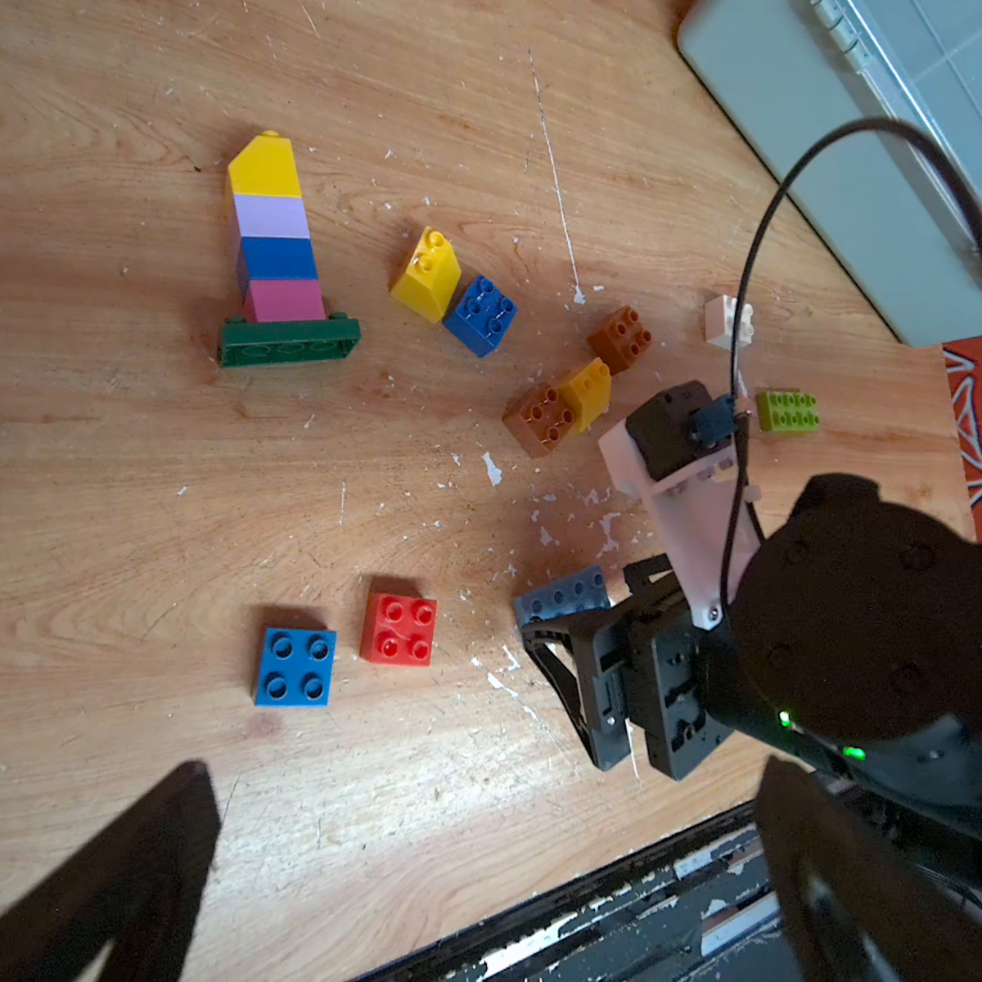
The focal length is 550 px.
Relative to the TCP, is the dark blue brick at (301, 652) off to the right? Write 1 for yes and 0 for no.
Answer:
0
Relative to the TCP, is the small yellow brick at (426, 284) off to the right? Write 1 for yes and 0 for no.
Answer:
0
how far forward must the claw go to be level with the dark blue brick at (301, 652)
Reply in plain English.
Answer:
About 5.0 inches, forward only.
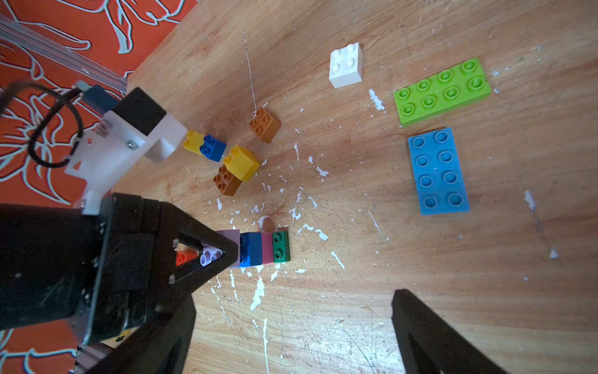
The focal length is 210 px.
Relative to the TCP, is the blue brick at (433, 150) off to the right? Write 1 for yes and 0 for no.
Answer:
1
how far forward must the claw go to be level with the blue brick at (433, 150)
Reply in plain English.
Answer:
About 4.2 inches, forward only.
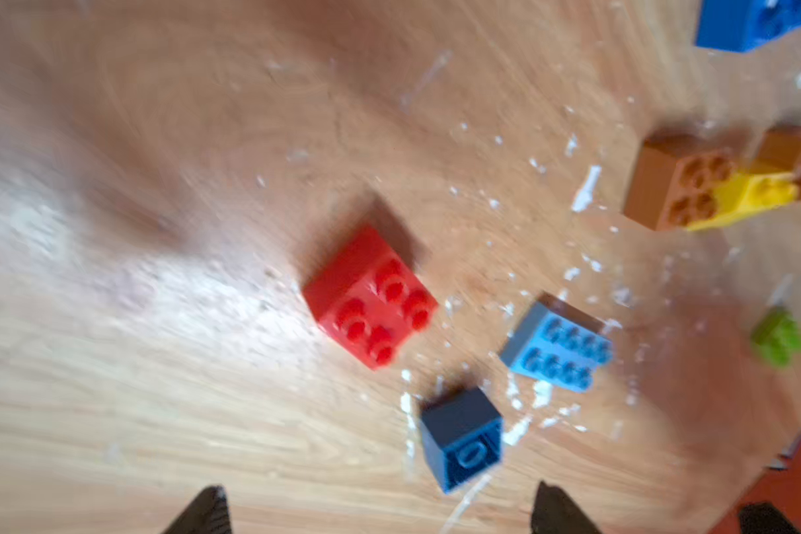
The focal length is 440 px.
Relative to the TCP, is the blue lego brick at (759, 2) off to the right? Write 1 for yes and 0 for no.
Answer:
1
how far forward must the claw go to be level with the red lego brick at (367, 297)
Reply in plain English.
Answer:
About 2.1 inches, forward only.
